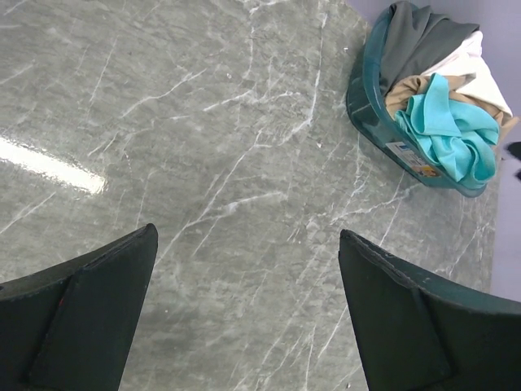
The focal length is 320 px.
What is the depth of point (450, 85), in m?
0.478
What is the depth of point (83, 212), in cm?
33.0
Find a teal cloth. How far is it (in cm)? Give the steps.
Position in the image: (454, 133)
Edge pixels: (428, 161), (479, 107)
Size in the image = sqrt((479 - 428)^2 + (161 - 107)^2) = 74 px
True size: about 11.9 cm
Distance from the camera = focal length * true size / size in the image = 320 * 11.9 / 74 = 51.5 cm
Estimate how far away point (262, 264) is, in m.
0.436
